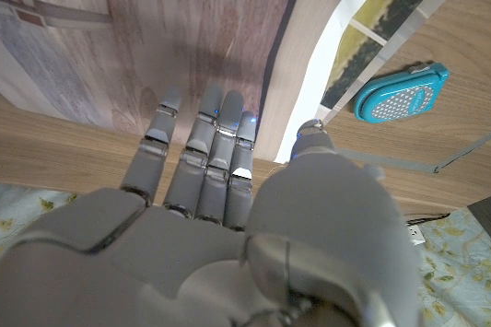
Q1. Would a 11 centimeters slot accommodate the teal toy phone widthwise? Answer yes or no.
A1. Yes.

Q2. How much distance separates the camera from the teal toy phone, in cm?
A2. It's about 23.7 centimeters away.

